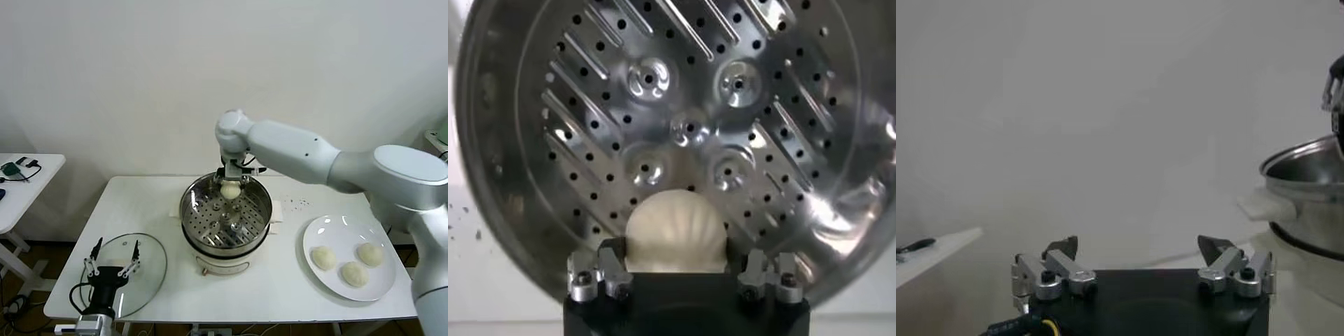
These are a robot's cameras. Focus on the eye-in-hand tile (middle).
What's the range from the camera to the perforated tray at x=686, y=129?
Approximately 26.8 cm.
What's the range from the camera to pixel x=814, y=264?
Approximately 24.7 cm.
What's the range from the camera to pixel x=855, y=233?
Approximately 23.7 cm.
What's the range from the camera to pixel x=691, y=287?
Approximately 15.5 cm.
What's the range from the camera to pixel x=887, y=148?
Approximately 23.6 cm.
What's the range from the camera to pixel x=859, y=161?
Approximately 25.8 cm.
